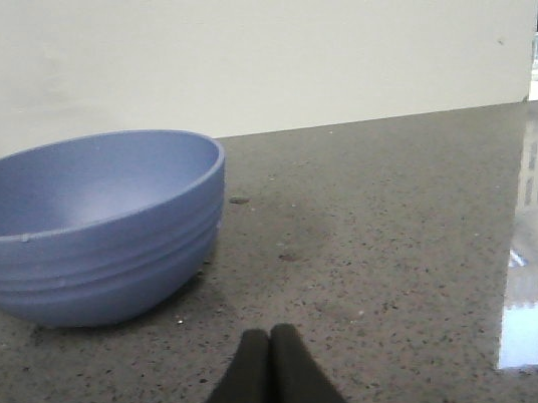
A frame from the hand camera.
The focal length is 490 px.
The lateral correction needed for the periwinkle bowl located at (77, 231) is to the left.
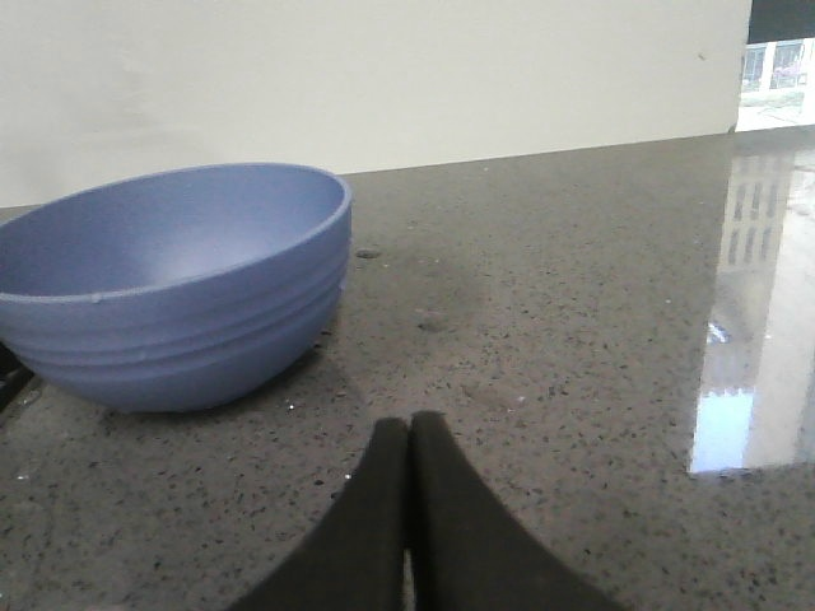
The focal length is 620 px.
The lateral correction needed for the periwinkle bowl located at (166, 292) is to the left.
